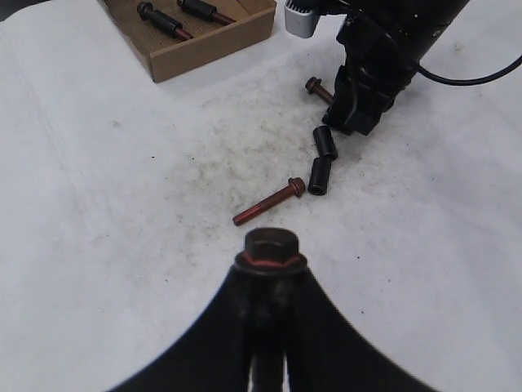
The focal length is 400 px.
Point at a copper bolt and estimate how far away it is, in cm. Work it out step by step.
Position in the image: (296, 188)
Opposite edges: (234, 216), (304, 183)
Apparent size = √((304 - 234)² + (216 - 183)²) = 77 px
Actual size ≈ 7.2 cm
Distance from the camera = focal length × actual size / apparent size = 400 × 7.2 / 77 = 37.4 cm
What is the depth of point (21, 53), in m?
0.433
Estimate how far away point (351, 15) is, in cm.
31.2
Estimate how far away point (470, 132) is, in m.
0.438
